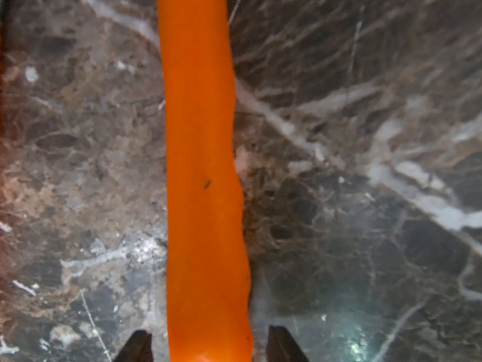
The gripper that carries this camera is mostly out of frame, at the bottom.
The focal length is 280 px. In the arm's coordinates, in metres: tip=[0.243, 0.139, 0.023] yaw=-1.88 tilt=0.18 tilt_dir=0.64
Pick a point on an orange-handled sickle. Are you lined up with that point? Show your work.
Orange-handled sickle: at (209, 330)
Going straight down, the gripper lands at: (212, 343)
Error right in the image ~ 0.000 m
Error up in the image ~ 0.010 m
Image right, in the arm's axes = (cos(yaw), sin(yaw)) = (cos(-1.88), sin(-1.88)) = (-0.304, -0.953)
Image up, in the arm's axes = (-sin(yaw), cos(yaw)) = (0.953, -0.304)
Move = error right * image right + error up * image up = 0.000 * (-0.304, -0.953) + 0.010 * (0.953, -0.304) = (0.010, -0.003) m
Target = tip + move = (0.243, 0.139) + (0.010, -0.003) = (0.253, 0.136) m
Length of the move = sqrt(0.010**2 + (-0.003)**2) = 0.010 m
Lined up (within 0.02 m)? 0.010 < 0.02, so yes
